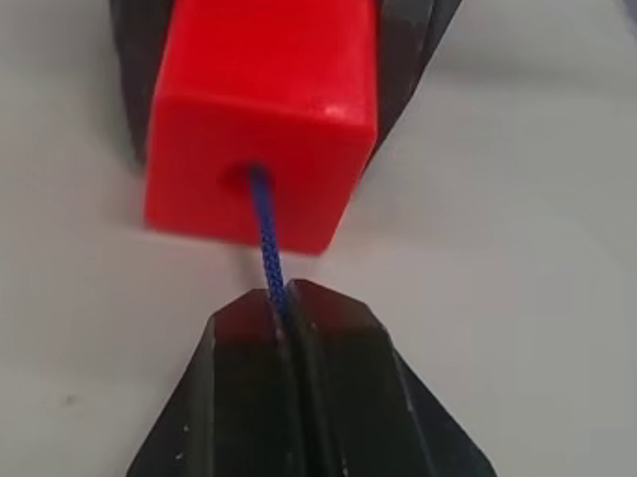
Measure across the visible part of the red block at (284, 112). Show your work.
True size ≈ 2.8 cm
Edges: (156, 91), (376, 128)
Apparent size = √((376 - 156)² + (128 - 91)²) = 223 px
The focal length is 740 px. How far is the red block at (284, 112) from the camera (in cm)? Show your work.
Distance = focal length · true size / apparent size = 740 · 2.8 / 223 = 9.3 cm
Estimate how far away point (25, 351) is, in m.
0.10
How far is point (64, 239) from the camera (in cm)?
11.1
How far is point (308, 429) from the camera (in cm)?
6.8
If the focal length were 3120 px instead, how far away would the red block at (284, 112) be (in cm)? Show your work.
Distance = focal length · true size / apparent size = 3120 · 2.8 / 223 = 39.2 cm
